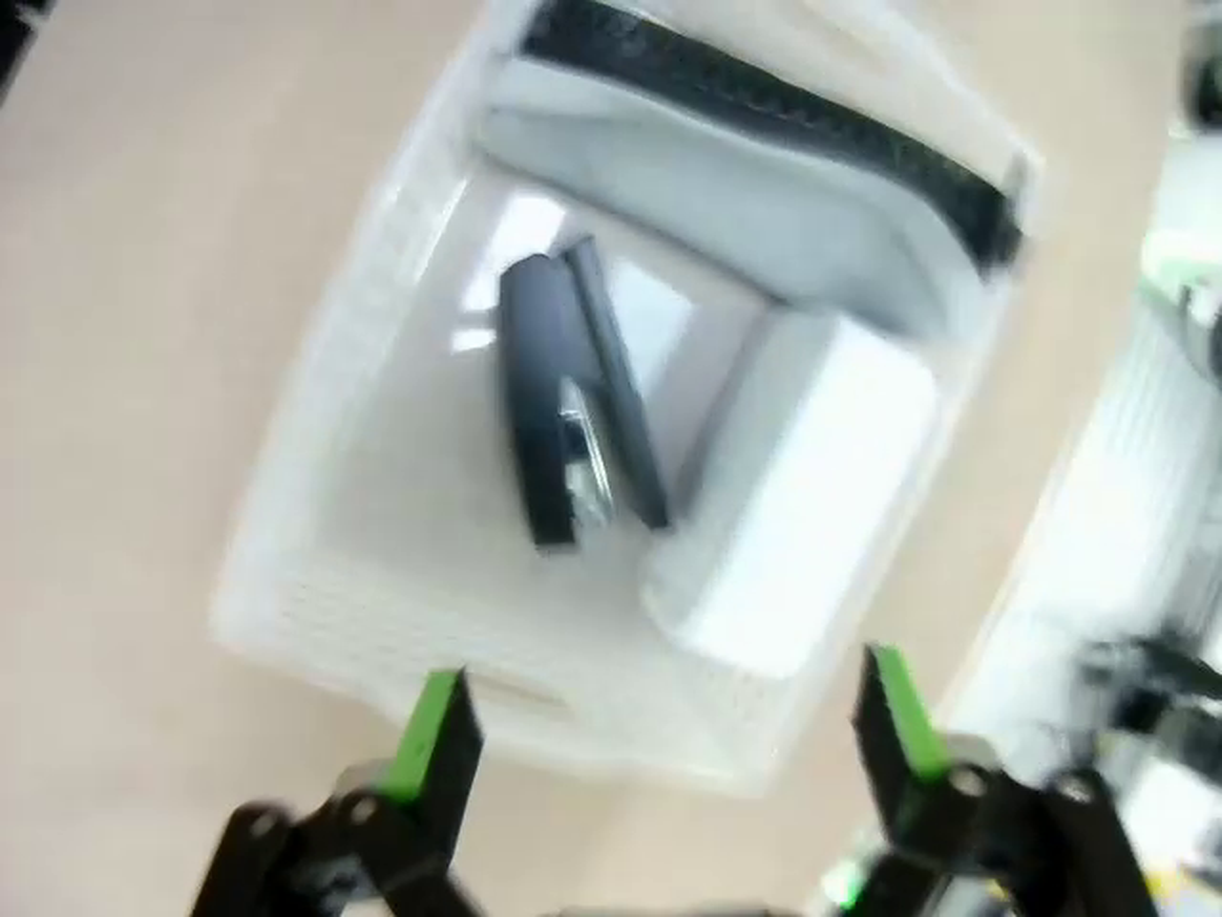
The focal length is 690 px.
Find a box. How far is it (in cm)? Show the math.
Position in the image: (802, 488)
Opposite edges: (704, 656), (877, 337)
Apparent size = √((877 − 704)² + (656 − 337)²) = 363 px
True size ≈ 12.9 cm
Distance from the camera = focal length × true size ÷ apparent size = 690 × 12.9 ÷ 363 = 24.5 cm
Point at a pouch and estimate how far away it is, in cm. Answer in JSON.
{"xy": [764, 155], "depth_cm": 18.1}
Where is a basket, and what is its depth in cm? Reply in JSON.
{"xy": [365, 612], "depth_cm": 25.5}
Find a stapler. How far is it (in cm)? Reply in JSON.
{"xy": [564, 402], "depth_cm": 25.0}
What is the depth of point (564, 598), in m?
0.297
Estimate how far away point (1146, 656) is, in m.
0.472
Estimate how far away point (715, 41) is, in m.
0.255
